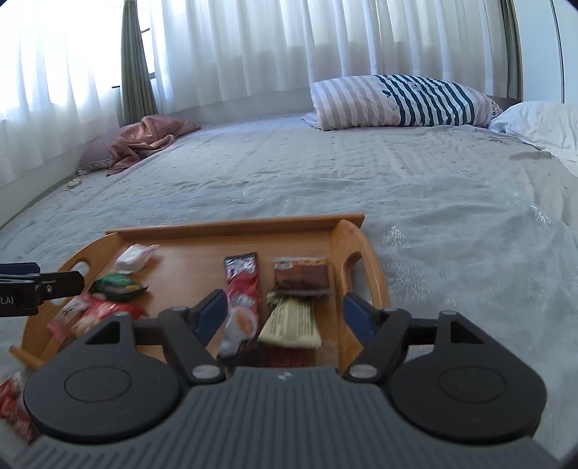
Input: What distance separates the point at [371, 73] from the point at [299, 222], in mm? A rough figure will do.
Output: 1309 mm.
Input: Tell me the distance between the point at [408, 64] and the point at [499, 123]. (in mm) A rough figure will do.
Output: 635 mm.
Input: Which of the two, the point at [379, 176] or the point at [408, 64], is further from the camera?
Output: The point at [408, 64].
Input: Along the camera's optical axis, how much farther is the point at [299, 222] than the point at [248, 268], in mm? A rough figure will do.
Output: 66 mm.
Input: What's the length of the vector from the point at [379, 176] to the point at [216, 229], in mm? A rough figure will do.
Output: 315 mm.
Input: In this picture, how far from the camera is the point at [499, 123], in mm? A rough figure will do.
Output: 790 mm.
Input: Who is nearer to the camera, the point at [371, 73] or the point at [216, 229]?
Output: The point at [216, 229].
